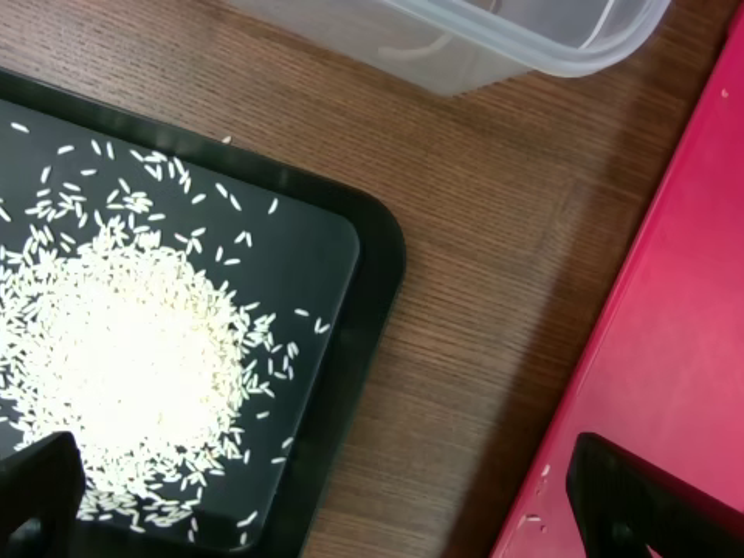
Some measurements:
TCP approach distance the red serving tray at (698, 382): 5.0 in.
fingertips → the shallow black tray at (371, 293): 4.9 in.
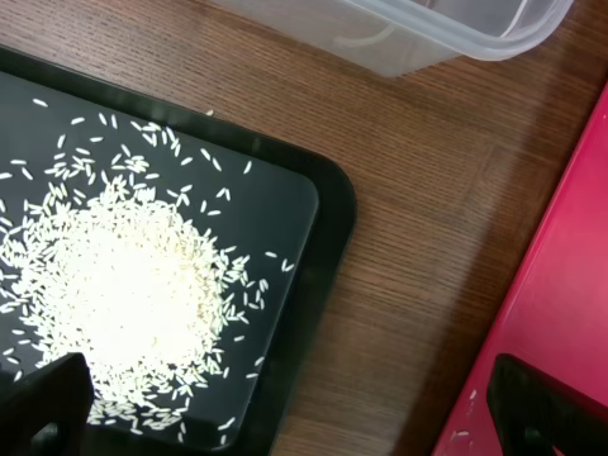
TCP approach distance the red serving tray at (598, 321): 4.9 in.
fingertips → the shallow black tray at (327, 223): 5.0 in.
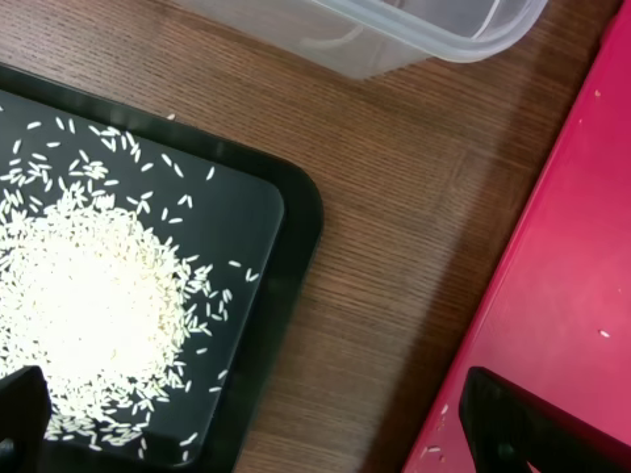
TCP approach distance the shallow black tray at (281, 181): 5.1 in.
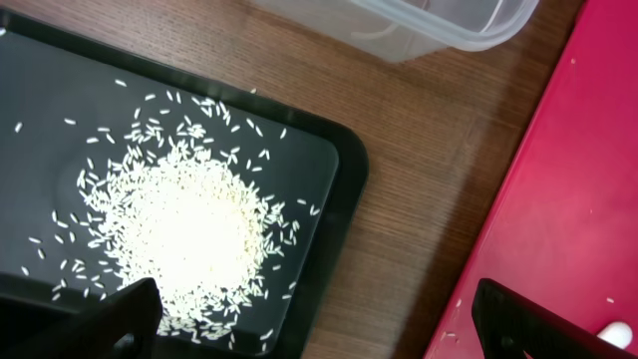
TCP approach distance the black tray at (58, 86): 4.9 in.
